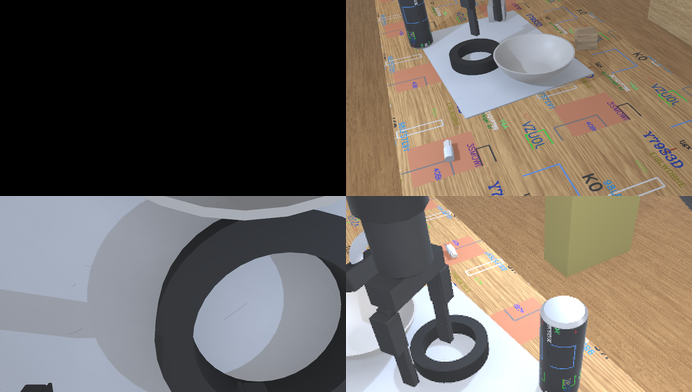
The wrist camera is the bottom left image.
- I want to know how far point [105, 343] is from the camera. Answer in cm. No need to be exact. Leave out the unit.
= 16
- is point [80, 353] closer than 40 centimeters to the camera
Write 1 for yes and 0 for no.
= 1
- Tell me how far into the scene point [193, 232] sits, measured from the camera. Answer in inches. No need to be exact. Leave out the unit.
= 6
